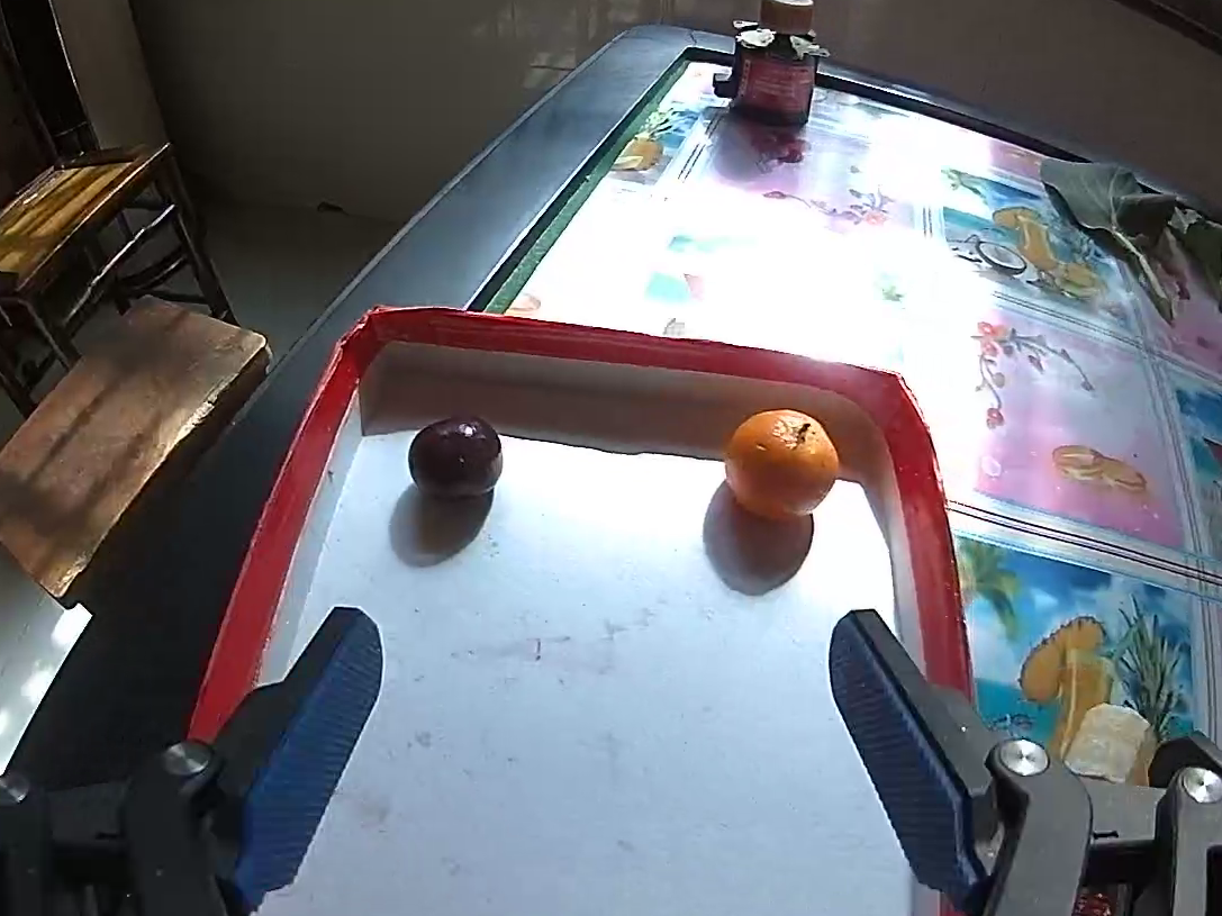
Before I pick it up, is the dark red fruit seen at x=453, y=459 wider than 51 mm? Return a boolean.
false
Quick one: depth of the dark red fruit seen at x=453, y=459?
Maybe 213 mm.
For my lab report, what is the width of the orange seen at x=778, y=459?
roughly 36 mm
